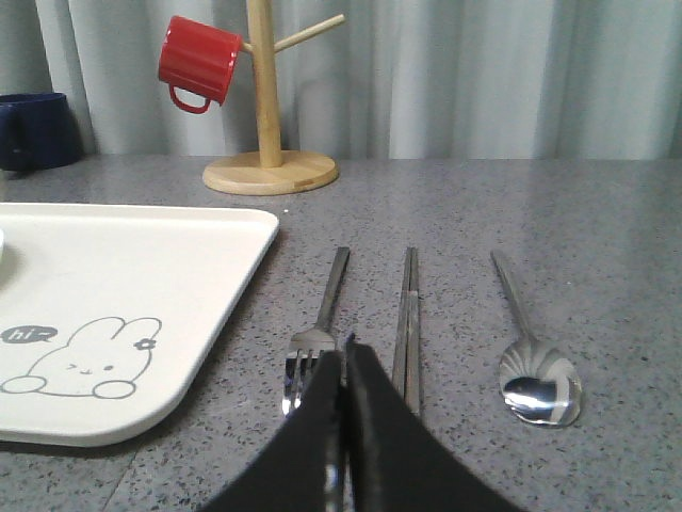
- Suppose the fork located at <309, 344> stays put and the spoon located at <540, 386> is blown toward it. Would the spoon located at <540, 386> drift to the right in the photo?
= no
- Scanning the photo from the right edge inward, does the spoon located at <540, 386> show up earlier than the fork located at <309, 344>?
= yes
